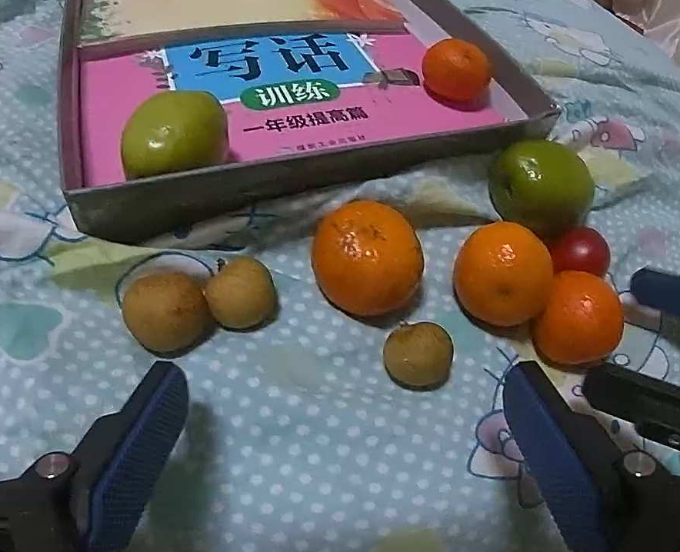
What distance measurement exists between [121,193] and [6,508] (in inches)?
4.11

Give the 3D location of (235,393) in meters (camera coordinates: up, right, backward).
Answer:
(-0.036, -0.032, -0.140)

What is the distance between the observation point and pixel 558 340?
17.1cm

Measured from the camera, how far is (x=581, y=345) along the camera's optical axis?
0.167m

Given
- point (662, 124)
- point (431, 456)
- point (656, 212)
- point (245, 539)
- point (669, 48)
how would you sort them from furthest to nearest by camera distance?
point (669, 48), point (662, 124), point (656, 212), point (431, 456), point (245, 539)

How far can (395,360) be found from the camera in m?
0.155

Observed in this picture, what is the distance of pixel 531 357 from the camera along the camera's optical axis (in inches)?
6.96

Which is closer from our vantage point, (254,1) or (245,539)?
(245,539)

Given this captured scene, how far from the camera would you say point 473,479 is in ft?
0.462

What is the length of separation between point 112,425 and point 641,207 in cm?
26.7

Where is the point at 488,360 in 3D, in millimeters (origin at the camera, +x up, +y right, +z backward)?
(-33, 56, -172)

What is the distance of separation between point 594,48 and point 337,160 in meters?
0.320

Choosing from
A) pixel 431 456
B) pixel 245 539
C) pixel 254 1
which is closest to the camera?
pixel 245 539

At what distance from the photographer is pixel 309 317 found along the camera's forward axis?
6.45 inches

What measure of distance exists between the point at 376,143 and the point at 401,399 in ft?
0.301

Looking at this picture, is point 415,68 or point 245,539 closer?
point 245,539

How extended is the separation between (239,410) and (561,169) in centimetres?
16.2

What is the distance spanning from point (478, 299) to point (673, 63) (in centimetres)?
45.2

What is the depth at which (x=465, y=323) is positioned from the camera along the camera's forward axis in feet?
0.585

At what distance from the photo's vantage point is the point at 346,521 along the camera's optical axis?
0.408ft

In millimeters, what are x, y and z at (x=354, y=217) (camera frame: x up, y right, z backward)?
(20, 5, -162)

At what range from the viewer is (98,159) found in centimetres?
17.9

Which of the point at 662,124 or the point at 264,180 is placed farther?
the point at 662,124
